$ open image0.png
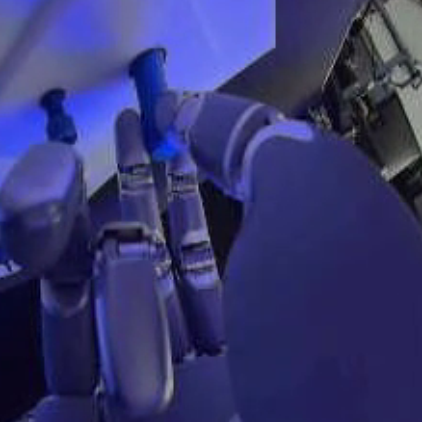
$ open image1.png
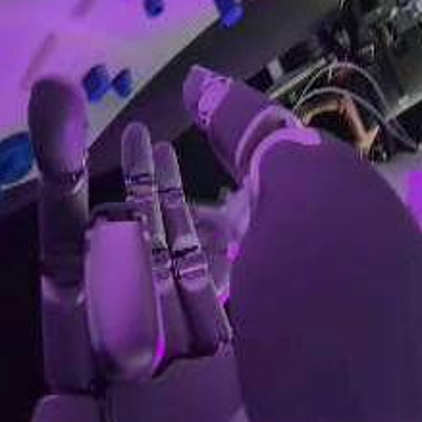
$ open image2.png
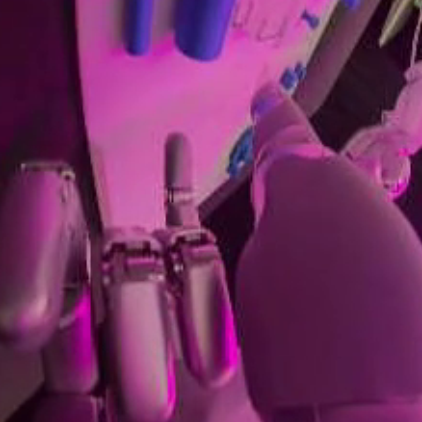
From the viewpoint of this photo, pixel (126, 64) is 0.14 metres away.
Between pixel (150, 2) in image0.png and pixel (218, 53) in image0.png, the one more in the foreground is pixel (150, 2) in image0.png.
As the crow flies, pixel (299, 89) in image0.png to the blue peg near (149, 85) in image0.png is 0.34 metres.
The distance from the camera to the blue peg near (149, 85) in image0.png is 0.11 metres.
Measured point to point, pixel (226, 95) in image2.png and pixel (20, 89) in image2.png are 0.20 metres apart.
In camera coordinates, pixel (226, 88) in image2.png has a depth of 0.25 metres.
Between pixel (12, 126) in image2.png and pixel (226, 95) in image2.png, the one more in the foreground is pixel (12, 126) in image2.png.
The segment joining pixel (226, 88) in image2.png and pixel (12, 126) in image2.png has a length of 0.20 metres.
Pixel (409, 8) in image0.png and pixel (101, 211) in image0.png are 2.93 metres apart.
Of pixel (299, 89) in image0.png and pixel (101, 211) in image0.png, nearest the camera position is pixel (101, 211) in image0.png.
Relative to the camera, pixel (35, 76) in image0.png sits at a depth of 0.09 metres.
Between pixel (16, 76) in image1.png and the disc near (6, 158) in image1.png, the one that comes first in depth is pixel (16, 76) in image1.png.
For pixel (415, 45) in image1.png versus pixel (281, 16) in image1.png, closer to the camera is pixel (281, 16) in image1.png.
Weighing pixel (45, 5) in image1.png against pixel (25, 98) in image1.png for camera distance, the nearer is pixel (45, 5) in image1.png.
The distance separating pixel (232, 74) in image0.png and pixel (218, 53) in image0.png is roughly 0.05 metres.
